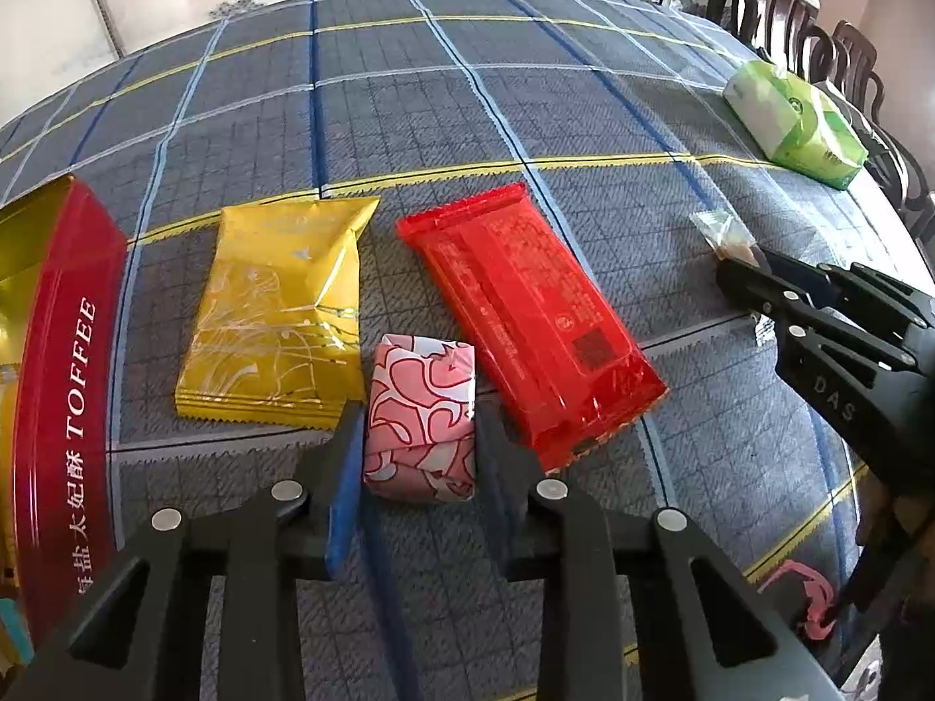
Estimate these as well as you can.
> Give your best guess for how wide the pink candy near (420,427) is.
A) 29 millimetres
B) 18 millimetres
A)
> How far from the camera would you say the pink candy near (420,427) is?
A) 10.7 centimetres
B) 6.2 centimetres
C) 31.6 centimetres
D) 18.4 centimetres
A)
